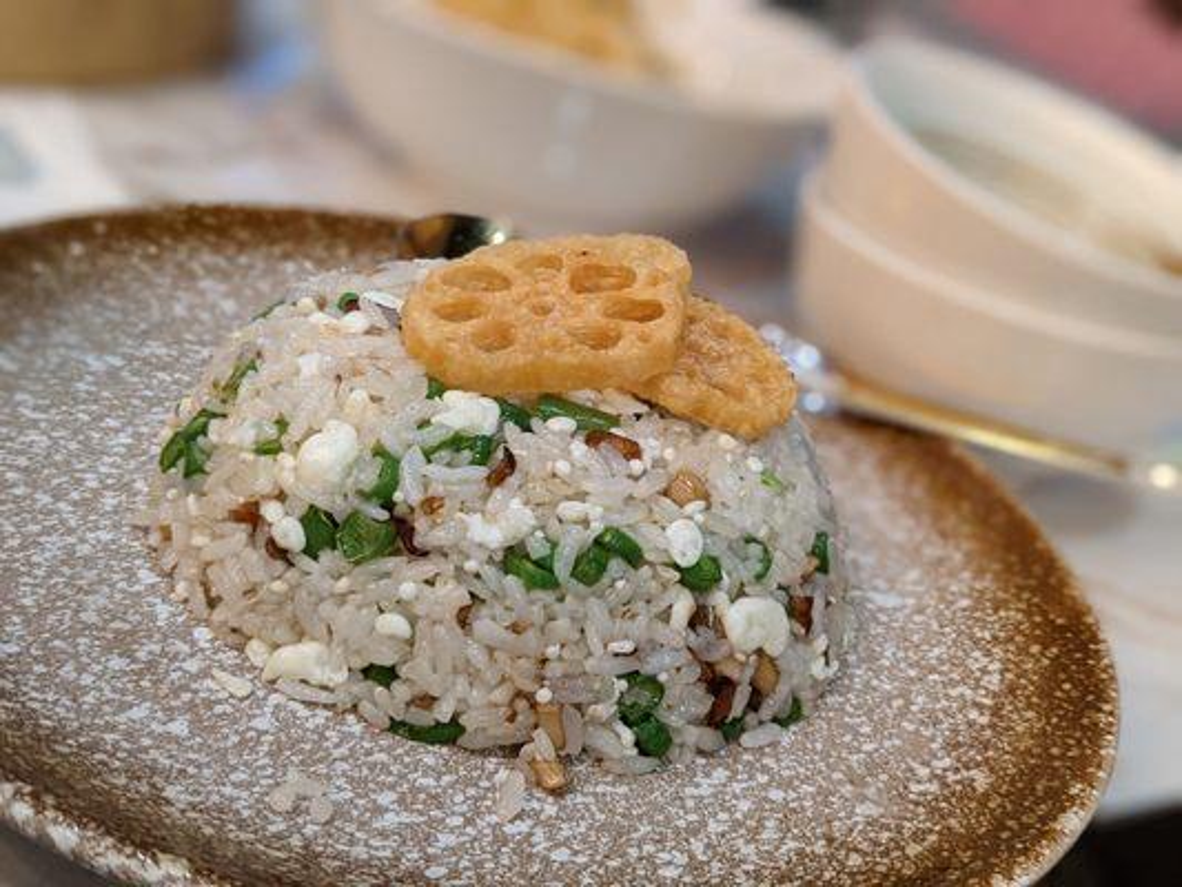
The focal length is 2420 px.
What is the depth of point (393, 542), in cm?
40.6
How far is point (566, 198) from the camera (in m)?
0.641
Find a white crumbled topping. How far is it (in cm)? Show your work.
Position in the image: (307, 664)
Edge pixels: (267, 661), (347, 668)
Size in the image = sqrt((347 - 267)^2 + (668 - 661)^2) = 80 px
True size ≈ 1.3 cm
Distance = focal length * true size / size in the image = 2420 * 1.3 / 80 = 39.3 cm
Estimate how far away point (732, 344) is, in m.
0.438
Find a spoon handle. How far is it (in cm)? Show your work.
Position in the image: (976, 429)
Edge pixels: (837, 389), (1138, 477)
Size in the image = sqrt((1138 - 837)^2 + (477 - 389)^2) = 314 px
True size ≈ 7.2 cm
Distance = focal length * true size / size in the image = 2420 * 7.2 / 314 = 55.5 cm
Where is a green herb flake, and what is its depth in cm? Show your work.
Position in the image: (575, 413)
Edge pixels: (537, 402), (617, 424)
Size in the image = sqrt((617 - 537)^2 + (424 - 402)^2) = 83 px
True size ≈ 1.4 cm
Distance = focal length * true size / size in the image = 2420 * 1.4 / 83 = 40.8 cm
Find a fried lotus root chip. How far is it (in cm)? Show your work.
Position in the image: (551, 315)
Edge pixels: (402, 331), (686, 298)
Size in the image = sqrt((686 - 402)^2 + (331 - 298)^2) = 286 px
True size ≈ 5.0 cm
Distance = focal length * true size / size in the image = 2420 * 5.0 / 286 = 42.3 cm
